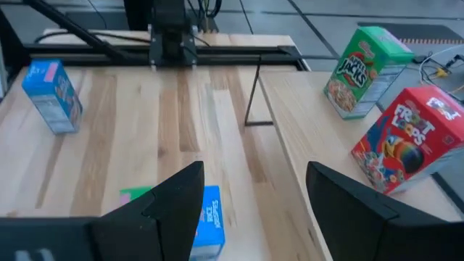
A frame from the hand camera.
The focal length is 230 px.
Is the red cereal box at column 409, row 143 positioned less than 40 centimeters from the arm's fingertips? Return a boolean.
Answer: True
Measured only along the gripper's pointing direction, how far away from the fingertips is the blue box at column 210, row 238 (centimeters)?
Answer: 10.8 centimeters.
Up or down, in the image from the gripper's camera, to point the fingers at the blue box at column 210, row 238?
Answer: Down.
Compared with the jaws, is the blue box at column 210, row 238 on the left or the right?
Answer: Left.
